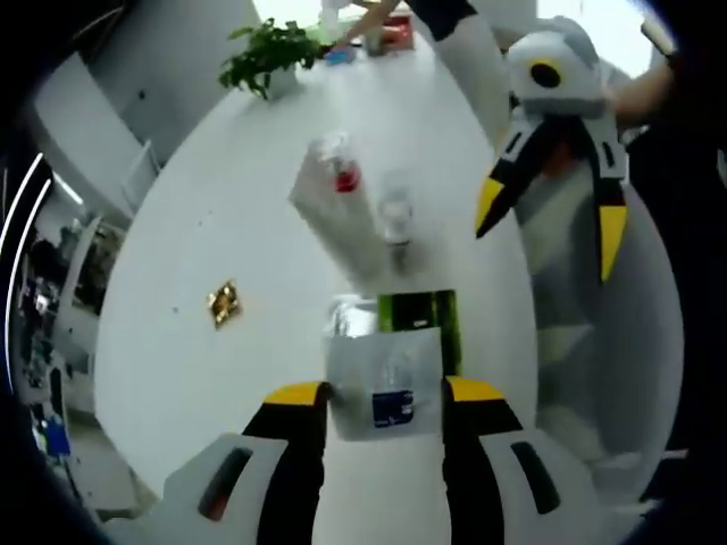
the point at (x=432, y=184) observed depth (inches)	14.3
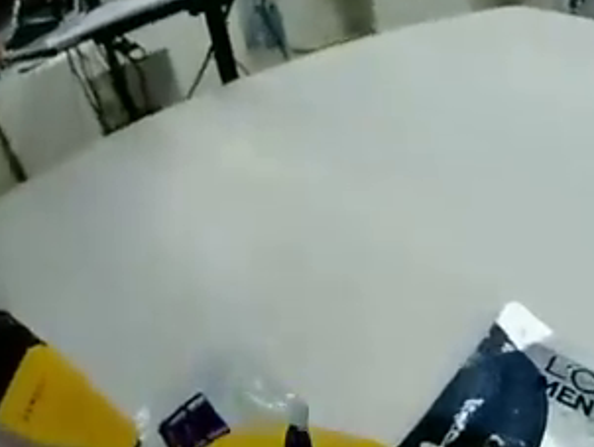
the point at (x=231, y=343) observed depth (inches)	6.4
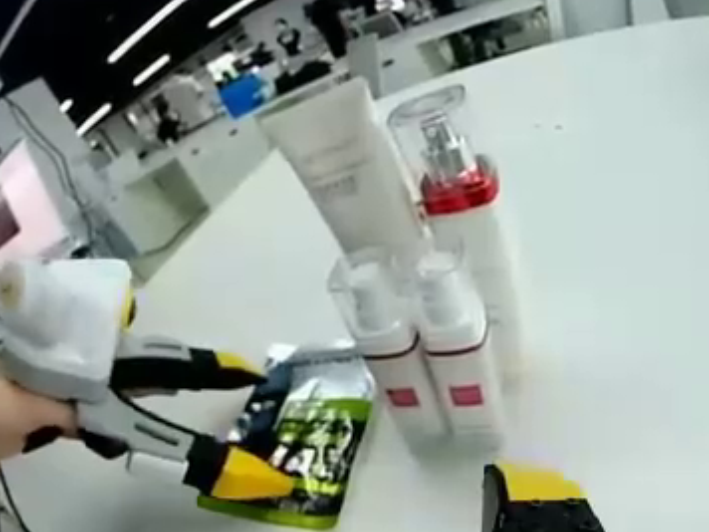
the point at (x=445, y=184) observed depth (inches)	7.5
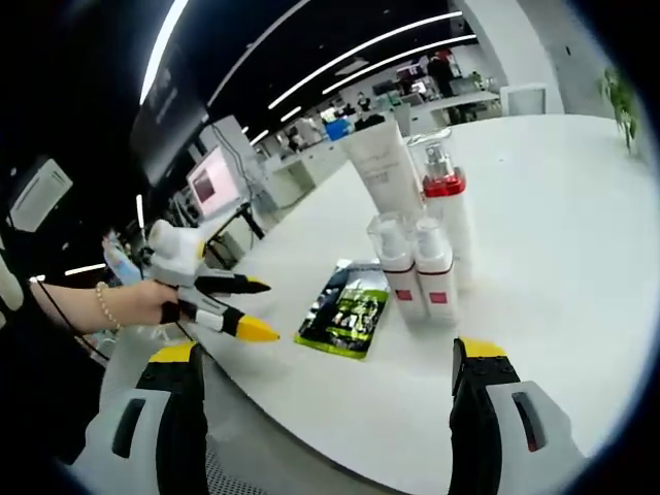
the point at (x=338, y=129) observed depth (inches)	101.2
